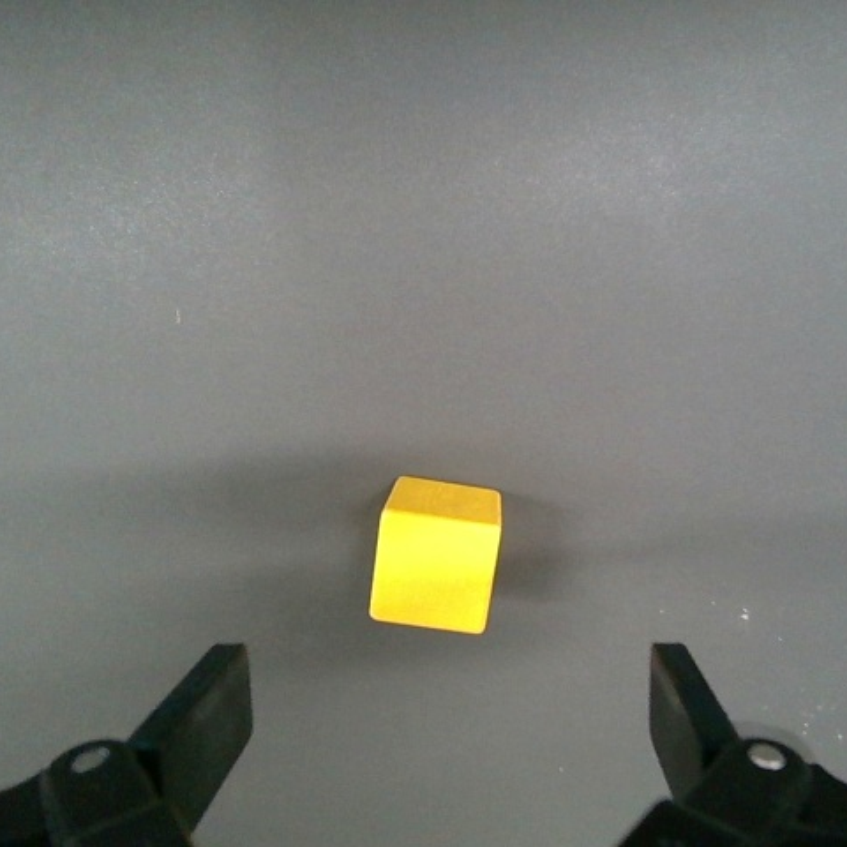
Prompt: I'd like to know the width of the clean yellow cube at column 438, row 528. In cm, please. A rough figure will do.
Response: 5 cm

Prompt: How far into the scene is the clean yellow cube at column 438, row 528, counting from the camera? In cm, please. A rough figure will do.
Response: 28 cm

